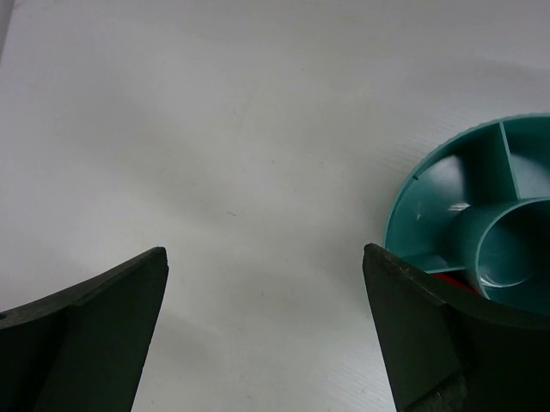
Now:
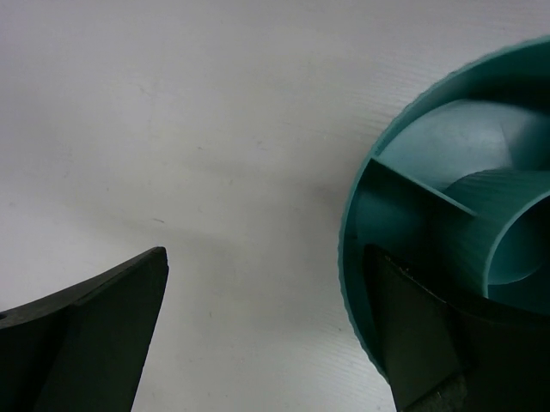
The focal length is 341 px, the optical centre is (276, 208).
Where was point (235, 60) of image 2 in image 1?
[310, 99]
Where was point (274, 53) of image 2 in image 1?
[341, 97]
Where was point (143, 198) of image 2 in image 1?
[222, 196]
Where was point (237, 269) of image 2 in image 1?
[290, 260]
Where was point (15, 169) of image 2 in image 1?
[122, 162]
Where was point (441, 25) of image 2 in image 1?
[470, 91]
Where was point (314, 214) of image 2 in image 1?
[357, 222]
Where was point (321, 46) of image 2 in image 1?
[378, 96]
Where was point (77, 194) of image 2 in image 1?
[169, 187]
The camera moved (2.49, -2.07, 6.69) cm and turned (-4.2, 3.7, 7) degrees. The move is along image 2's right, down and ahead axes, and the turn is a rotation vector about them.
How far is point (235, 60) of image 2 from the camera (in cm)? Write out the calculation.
Same point in image 1: (310, 99)
Lens distortion: small
Without the rotation = (310, 99) rotated by (4.2, -3.7, -7) degrees = (273, 69)
Shift in x = 273 − 235 = 38 px
Pixels from centre = 273 − 276 = -3 px
Depth = (focal length × move right − pixels from centre × move ahead) / shift = (341 × 2.49 − (-3) × 6.69) / 38 = (849.09 − (-20.07)) / 38 = 869.16 / 38 = 22.9 cm
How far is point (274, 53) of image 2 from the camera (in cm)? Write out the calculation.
Same point in image 1: (341, 97)
Lens distortion: small
Without the rotation = (341, 97) rotated by (4.2, -3.7, -7) degrees = (304, 64)
Shift in x = 304 − 274 = 30 px
Pixels from centre = 304 − 276 = 28 px
Depth = (focal length × move right − pixels from centre × move ahead) / shift = (341 × 2.49 − 28 × 6.69) / 30 = (849.09 − 187.32) / 30 = 661.77 / 30 = 22.1 cm
